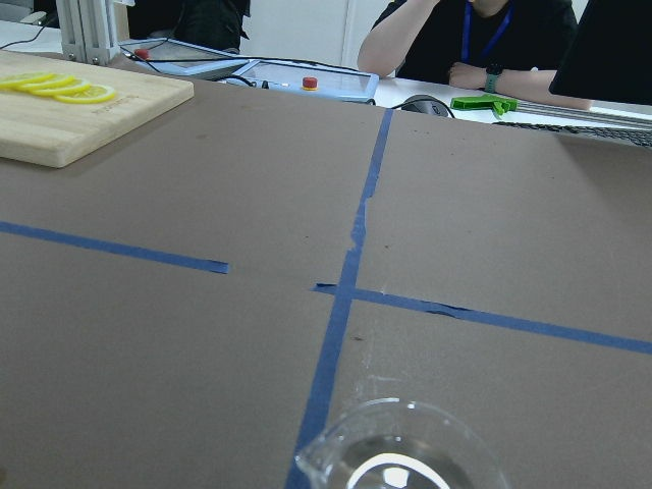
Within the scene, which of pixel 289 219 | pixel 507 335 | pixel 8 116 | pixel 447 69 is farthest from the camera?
pixel 447 69

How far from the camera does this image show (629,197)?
0.448 metres

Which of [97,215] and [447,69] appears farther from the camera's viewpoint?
[447,69]

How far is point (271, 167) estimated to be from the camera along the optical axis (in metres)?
0.417

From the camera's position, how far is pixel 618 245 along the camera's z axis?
36.4 cm

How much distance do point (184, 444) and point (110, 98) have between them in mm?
400

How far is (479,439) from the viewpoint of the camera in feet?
0.653

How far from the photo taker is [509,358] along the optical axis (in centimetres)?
24.4

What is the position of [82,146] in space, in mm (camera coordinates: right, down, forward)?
(-200, -79, 384)

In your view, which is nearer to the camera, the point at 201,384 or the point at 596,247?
the point at 201,384

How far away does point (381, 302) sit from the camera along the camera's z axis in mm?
272

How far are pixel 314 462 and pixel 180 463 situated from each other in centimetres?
5.0

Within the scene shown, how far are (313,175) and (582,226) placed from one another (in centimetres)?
22.6

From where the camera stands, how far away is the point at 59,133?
0.385 meters

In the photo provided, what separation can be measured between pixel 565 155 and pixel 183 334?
473 mm

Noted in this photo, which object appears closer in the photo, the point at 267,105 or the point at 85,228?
the point at 85,228

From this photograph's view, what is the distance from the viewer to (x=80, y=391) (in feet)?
0.649

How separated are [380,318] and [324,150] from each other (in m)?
0.249

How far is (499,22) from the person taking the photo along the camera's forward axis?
1198 mm

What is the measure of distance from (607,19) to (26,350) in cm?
67.9

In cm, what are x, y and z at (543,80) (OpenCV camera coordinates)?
(51.9, -38.9, 112.9)

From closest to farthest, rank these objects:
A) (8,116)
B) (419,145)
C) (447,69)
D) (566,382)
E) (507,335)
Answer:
(566,382)
(507,335)
(8,116)
(419,145)
(447,69)

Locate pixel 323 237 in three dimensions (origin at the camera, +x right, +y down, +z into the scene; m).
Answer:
(-0.003, -0.003, 0.325)
